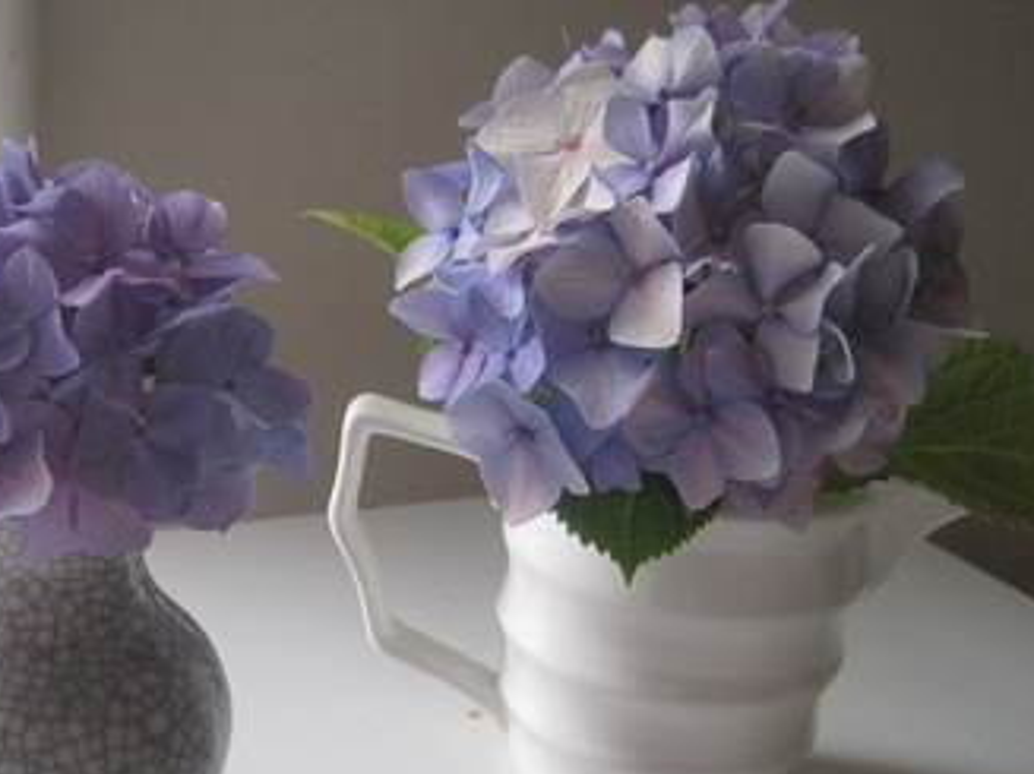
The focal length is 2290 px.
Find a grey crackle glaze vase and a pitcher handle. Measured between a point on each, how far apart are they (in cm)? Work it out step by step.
Grey crackle glaze vase: pixel (55, 747), depth ≈ 57.1 cm
Pitcher handle: pixel (365, 557), depth ≈ 70.9 cm
Difference in the image plane ≈ 9.0 cm
Depth difference = 70.9 − 57.1 = 13.8 cm
Total distance = √(difference in the image plane² + depth difference²) = √(9.0² + 13.8²) = 16.5 cm
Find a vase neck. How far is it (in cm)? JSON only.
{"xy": [55, 573], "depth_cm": 58.2}
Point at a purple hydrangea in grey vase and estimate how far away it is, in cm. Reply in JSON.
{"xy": [58, 510], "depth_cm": 55.0}
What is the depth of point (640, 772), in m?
0.67
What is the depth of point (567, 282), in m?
0.59
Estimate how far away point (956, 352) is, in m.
0.65
